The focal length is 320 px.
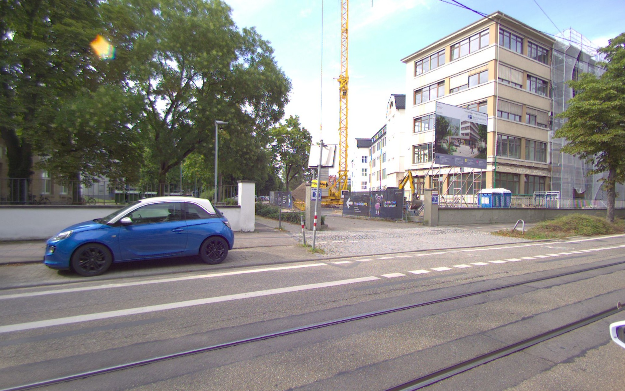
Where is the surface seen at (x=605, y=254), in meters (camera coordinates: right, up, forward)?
(8.21, -1.54, 9.06)

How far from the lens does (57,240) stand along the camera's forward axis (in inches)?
234

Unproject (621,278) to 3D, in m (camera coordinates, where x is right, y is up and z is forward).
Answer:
(5.92, -1.50, 6.19)

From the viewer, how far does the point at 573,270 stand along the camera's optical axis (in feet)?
22.7

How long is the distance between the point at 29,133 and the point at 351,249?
639 inches

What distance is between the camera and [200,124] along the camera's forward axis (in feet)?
54.4

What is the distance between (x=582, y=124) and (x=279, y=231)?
19.1 metres

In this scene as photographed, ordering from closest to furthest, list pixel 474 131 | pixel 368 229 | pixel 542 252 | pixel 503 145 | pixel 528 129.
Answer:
pixel 542 252
pixel 368 229
pixel 474 131
pixel 528 129
pixel 503 145

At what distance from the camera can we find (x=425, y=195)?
58.1 ft

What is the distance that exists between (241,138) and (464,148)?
1363 cm

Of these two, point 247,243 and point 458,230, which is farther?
point 458,230

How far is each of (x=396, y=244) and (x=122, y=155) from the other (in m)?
15.1

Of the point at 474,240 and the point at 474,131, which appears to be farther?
the point at 474,131

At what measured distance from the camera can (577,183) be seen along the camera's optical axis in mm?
42283

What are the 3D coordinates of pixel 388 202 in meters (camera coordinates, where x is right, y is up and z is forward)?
(4.73, -0.31, 20.70)

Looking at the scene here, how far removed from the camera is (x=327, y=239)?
11009 mm

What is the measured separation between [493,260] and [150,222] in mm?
7981

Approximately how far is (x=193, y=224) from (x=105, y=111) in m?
11.2

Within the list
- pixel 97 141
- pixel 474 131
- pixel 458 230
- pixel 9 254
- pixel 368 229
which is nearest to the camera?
pixel 9 254

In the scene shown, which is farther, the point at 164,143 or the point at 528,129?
the point at 528,129

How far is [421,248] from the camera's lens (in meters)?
10.2

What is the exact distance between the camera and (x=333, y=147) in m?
9.39

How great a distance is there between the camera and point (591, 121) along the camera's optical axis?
18.2m
